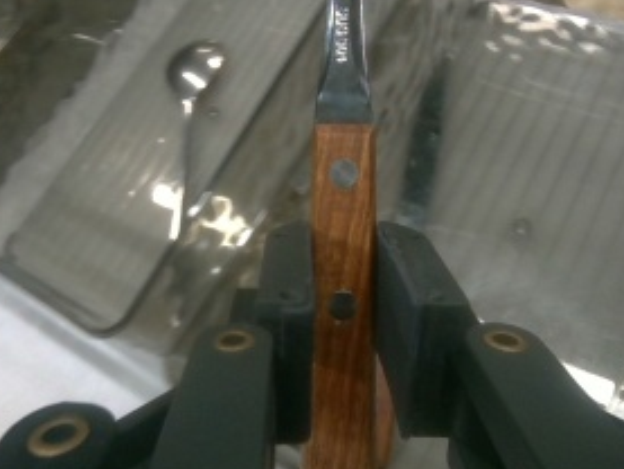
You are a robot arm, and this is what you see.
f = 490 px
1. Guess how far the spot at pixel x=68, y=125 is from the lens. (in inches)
12.1 inches
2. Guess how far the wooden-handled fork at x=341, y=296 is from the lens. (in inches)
3.5 inches
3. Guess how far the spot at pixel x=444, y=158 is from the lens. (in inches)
9.7 inches
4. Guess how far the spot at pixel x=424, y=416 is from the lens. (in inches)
2.8 inches
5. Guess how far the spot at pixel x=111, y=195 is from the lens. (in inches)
11.0 inches
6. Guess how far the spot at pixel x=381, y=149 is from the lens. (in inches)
10.1 inches
